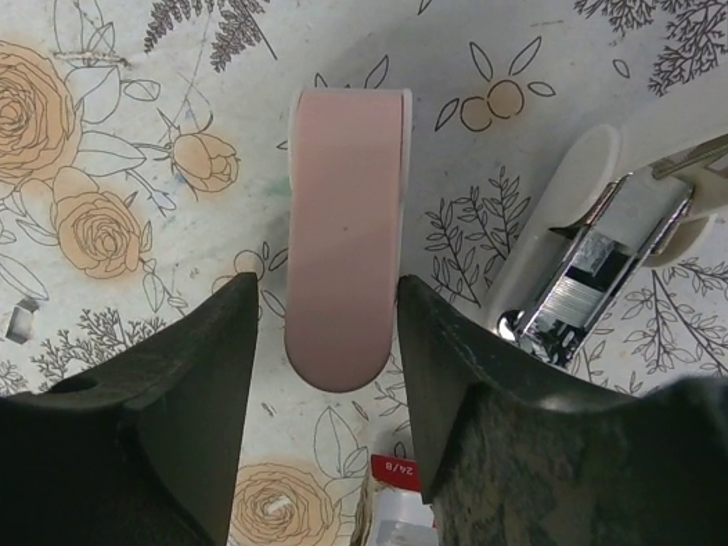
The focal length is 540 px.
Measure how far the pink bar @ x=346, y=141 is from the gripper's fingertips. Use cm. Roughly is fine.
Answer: 5 cm
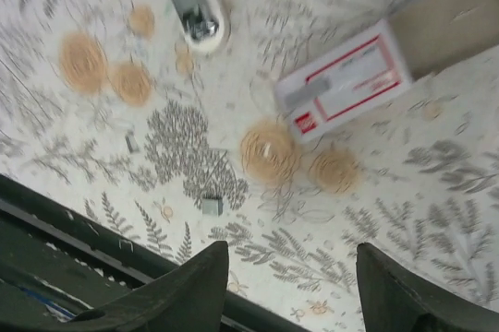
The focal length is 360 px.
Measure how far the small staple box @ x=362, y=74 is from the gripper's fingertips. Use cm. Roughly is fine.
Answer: 10 cm
